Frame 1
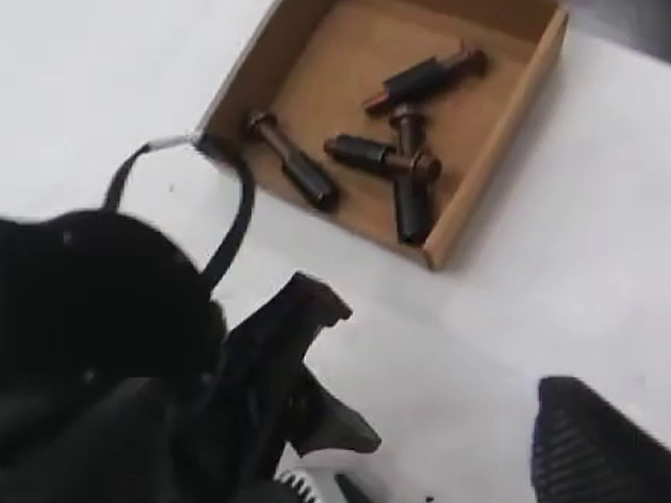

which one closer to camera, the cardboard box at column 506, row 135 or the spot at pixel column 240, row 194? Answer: The cardboard box at column 506, row 135.
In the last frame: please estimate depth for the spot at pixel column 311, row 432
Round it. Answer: 28 cm.
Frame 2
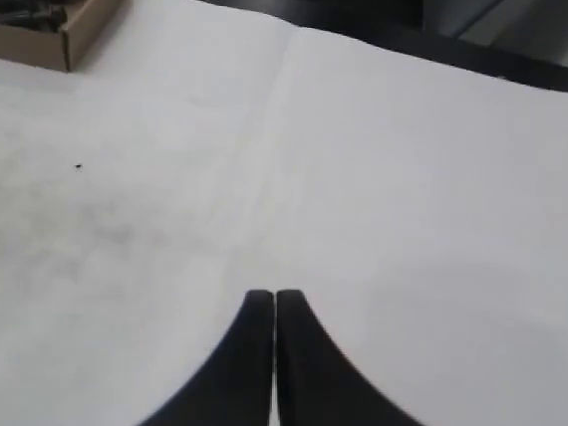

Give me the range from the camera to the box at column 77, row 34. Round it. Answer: 41 cm.
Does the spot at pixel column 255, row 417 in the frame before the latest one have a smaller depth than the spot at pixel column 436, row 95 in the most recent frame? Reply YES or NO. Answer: YES.
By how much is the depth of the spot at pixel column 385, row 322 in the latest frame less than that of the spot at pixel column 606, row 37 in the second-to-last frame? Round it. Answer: 9 cm.
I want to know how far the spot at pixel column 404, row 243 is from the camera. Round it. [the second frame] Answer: 36 cm.
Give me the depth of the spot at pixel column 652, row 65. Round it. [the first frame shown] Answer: 39 cm.
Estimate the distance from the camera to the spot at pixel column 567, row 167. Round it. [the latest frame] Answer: 44 cm.
